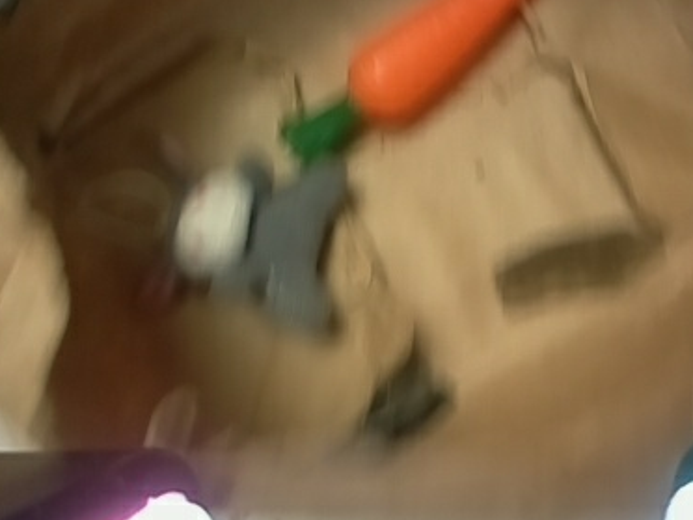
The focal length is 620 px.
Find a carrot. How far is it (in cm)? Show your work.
Location: (442, 40)
Endpoints: (397, 23), (454, 84)
Size in pixels = sqrt((454 - 397)**2 + (84 - 23)**2) = 83 px
Real size ~ 3.1 cm
Depth = focal length * real size / size in pixels = 620 * 3.1 / 83 = 23.2 cm
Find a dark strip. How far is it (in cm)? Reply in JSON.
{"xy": [574, 261], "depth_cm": 23.2}
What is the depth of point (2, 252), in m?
0.137
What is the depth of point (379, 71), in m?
0.221
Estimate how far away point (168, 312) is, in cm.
23.0
